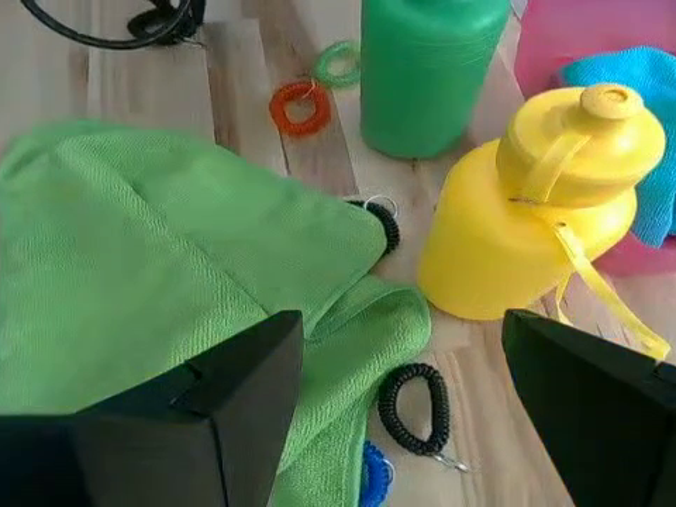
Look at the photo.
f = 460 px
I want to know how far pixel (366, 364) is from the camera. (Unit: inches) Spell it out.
Ten inches.
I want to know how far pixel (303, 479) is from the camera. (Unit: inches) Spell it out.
Nine inches.
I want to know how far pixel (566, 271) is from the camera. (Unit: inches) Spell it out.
Seven inches.
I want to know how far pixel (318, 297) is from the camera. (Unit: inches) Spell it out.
Eleven inches.
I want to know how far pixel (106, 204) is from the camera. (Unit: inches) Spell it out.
Eleven inches.
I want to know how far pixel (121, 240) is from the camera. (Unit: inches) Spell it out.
Eleven inches.
